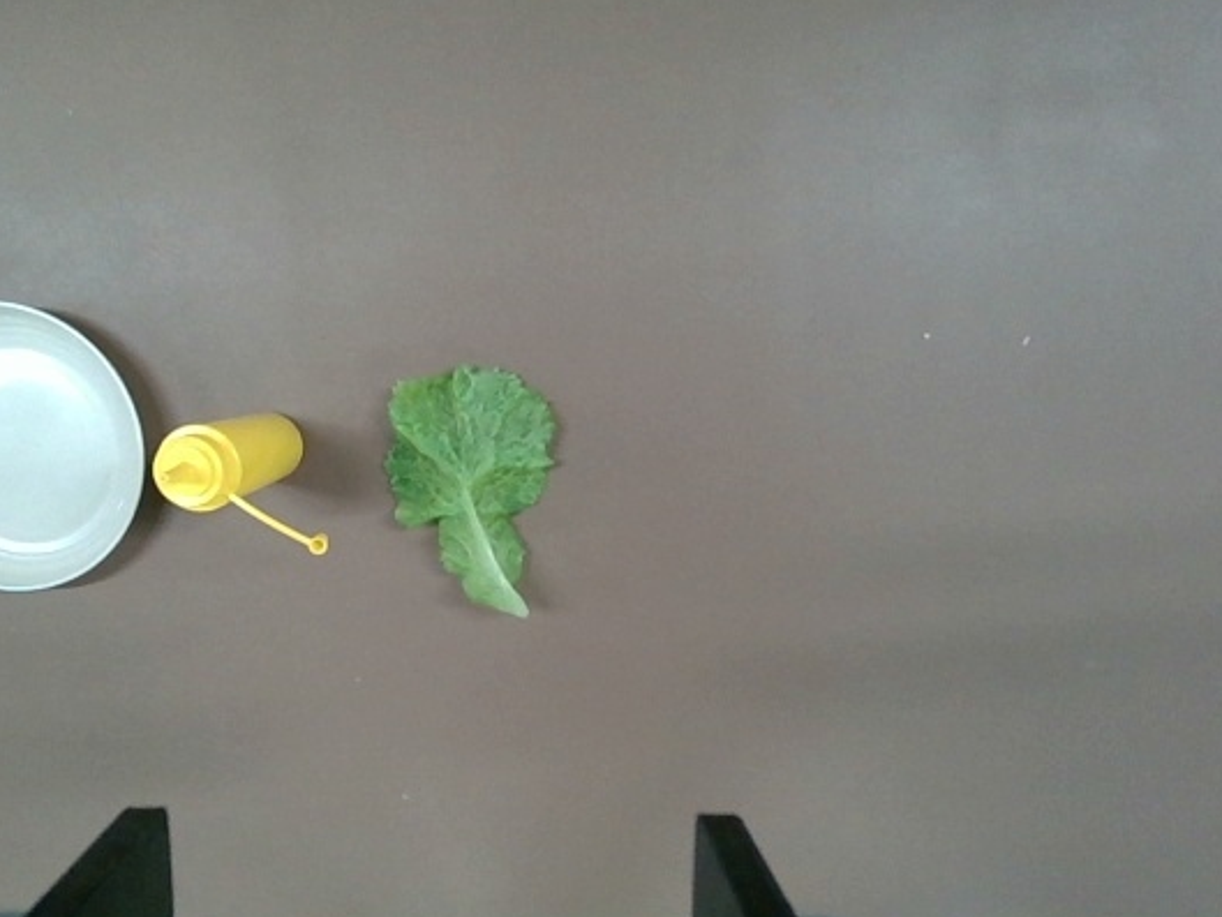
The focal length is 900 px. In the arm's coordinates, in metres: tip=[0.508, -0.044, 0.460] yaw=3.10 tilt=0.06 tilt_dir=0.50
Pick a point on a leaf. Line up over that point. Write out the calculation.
Leaf: pixel (472, 460)
Going straight down, the gripper lands at: (514, 497)
Gap right in the picture ≈ -0.027 m
Gap up in the picture ≈ 0.027 m
Picture right, in the arm's axes = (cos(yaw), sin(yaw)) = (cos(3.10), sin(3.10)) = (-0.999, 0.042)
Picture up, in the arm's axes = (-sin(yaw), cos(yaw)) = (-0.042, -0.999)
Move = gap right × picture right + gap up × picture up = -0.027 × (-0.999, 0.042) + 0.027 × (-0.042, -0.999) = (0.026, -0.028) m
New position = tip + move = (0.508, -0.044) + (0.026, -0.028) = (0.534, -0.072) m
Distance to move = √(0.026² + (-0.028)²) = 0.038 m
Already lined up (within 0.02 m)? 0.038 ≥ 0.02, so no
